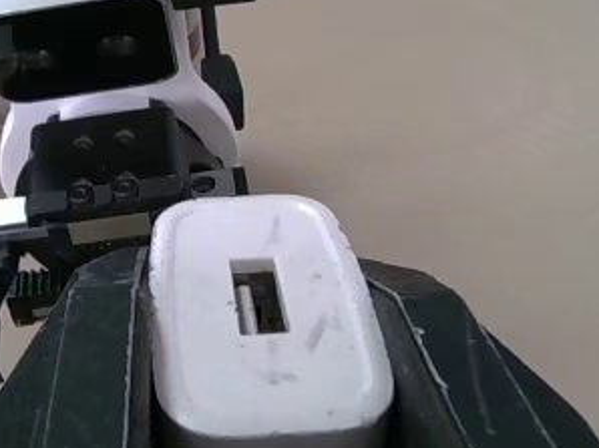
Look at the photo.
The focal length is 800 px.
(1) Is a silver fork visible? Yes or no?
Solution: No.
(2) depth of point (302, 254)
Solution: 0.084 meters.
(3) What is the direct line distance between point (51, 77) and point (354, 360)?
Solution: 0.106 meters.
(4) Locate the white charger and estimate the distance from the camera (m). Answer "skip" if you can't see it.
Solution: (266, 344), 0.075 meters
